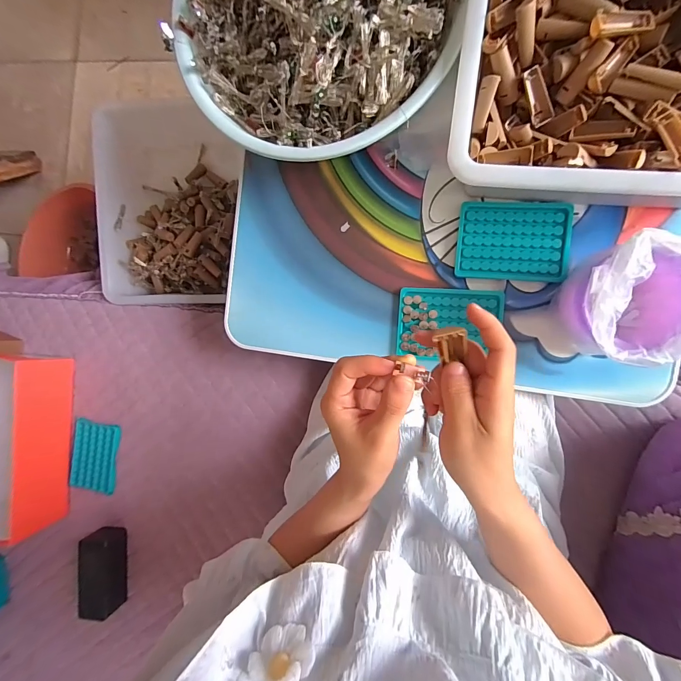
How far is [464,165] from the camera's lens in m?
0.33

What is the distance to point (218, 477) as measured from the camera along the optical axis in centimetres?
58.3

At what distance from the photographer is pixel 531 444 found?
17.26 inches

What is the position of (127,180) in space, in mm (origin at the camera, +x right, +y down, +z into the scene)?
(-422, -318, 673)

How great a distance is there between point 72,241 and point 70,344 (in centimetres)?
55.7

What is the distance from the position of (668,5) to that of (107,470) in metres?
0.91

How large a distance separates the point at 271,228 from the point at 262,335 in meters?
0.16

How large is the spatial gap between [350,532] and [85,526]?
0.58 metres

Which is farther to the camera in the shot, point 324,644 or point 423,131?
point 423,131

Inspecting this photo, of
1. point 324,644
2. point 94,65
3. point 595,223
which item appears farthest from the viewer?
point 94,65

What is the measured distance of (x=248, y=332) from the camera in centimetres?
50.4

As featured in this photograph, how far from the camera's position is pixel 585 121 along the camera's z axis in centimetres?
32.2

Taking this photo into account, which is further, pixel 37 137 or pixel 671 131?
pixel 37 137

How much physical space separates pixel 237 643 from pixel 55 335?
662 mm

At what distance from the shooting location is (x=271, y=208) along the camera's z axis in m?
0.49

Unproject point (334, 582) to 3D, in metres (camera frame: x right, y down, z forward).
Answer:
(-0.004, 0.173, 0.242)

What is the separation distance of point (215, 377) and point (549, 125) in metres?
0.56

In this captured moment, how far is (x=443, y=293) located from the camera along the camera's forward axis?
17.71 inches

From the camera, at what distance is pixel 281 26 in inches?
13.95

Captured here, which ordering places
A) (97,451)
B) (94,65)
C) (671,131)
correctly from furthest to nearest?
(94,65) → (97,451) → (671,131)

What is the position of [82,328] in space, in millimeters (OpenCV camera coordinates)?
(-481, -21, 632)

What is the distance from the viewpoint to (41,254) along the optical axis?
946 mm

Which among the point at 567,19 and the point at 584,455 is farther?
the point at 584,455
